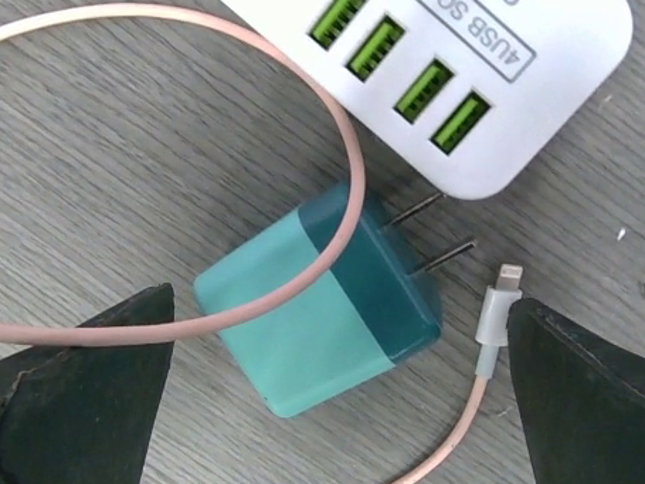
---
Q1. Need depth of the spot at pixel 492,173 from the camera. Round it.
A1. Approximately 12 centimeters.

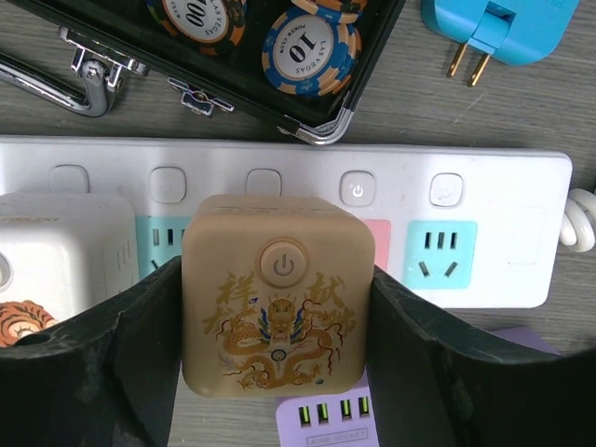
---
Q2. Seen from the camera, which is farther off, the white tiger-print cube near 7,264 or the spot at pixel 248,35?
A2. The spot at pixel 248,35.

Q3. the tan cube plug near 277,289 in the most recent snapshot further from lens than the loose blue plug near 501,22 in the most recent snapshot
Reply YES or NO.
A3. NO.

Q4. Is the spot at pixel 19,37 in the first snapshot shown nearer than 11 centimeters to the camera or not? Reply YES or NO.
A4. NO.

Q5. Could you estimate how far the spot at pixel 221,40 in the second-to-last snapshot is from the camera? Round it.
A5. Approximately 15 centimeters.

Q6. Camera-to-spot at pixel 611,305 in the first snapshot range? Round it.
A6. Approximately 15 centimeters.

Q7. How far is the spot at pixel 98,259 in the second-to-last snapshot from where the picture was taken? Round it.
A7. Approximately 17 centimeters.

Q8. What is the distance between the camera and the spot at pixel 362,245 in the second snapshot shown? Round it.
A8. Approximately 12 centimeters.

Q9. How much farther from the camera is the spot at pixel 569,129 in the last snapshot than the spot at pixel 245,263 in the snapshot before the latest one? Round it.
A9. 8 centimeters.

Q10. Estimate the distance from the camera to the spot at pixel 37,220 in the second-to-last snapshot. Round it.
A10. Approximately 17 centimeters.

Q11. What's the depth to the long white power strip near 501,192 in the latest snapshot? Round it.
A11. Approximately 19 centimeters.

